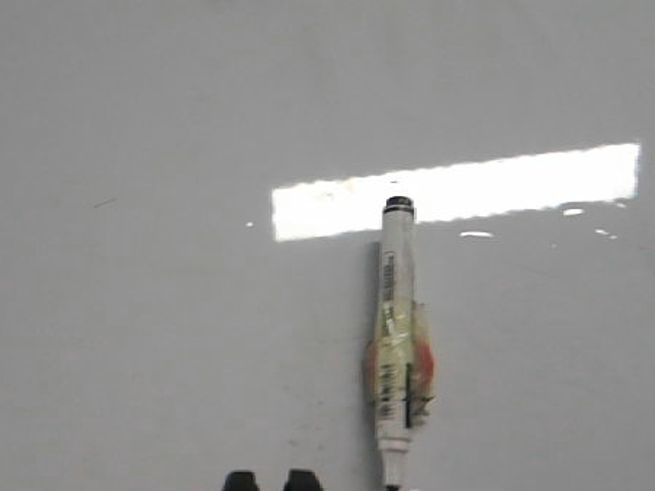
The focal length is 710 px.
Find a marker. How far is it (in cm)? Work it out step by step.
Position in the image: (400, 362)
Edge pixels: (399, 196), (399, 490)
Apparent size = 490 − 196 = 294 px
True size ≈ 12.7 cm
Depth = focal length × true size ÷ apparent size = 710 × 12.7 ÷ 294 = 30.7 cm
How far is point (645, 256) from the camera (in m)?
0.339
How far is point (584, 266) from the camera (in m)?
0.338
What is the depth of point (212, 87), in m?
0.370
